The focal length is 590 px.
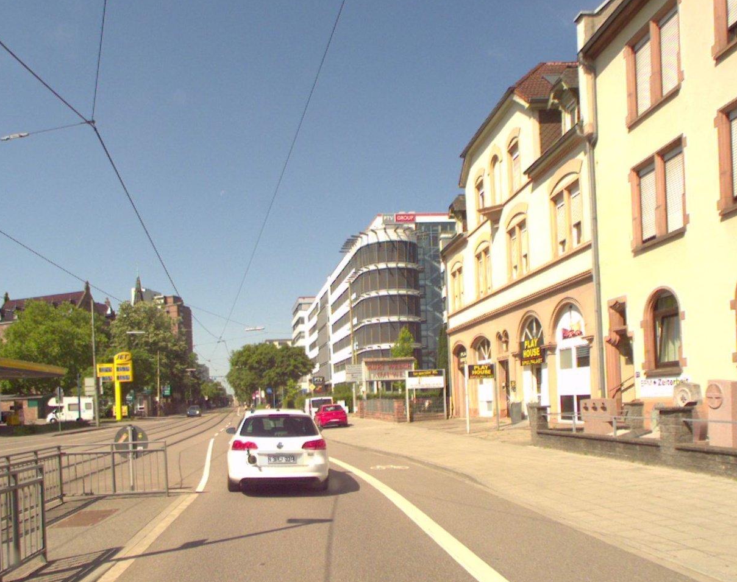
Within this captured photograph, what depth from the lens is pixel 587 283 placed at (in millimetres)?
19710

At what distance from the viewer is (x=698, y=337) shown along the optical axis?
14917 mm

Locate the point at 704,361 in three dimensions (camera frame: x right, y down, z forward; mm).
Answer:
(7519, 1699, 14701)

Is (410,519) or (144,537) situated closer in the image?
(144,537)

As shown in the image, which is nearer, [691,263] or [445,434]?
[691,263]

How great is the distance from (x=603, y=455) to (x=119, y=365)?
62.3 metres

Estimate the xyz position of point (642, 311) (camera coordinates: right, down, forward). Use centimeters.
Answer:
(725, 67, 1747)

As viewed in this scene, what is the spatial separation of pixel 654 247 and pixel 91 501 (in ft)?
48.5

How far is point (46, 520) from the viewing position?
512cm

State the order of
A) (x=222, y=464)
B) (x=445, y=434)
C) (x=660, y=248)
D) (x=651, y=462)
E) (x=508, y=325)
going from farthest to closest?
(x=508, y=325), (x=445, y=434), (x=660, y=248), (x=222, y=464), (x=651, y=462)

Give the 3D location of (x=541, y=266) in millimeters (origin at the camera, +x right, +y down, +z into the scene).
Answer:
(5984, -716, 22811)

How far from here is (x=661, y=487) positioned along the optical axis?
357 inches

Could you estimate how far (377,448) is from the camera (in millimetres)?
18501

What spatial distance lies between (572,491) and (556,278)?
13414mm

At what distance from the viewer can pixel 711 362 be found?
47.5 ft

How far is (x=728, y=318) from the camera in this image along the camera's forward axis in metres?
14.4

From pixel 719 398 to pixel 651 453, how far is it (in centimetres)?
385

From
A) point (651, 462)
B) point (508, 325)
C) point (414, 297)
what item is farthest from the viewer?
point (414, 297)

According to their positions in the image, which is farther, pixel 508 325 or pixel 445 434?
pixel 508 325

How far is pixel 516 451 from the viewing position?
14.9 meters

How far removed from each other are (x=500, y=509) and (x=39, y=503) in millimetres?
5884

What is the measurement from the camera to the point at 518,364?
2501cm

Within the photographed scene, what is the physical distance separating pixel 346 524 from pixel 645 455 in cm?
695
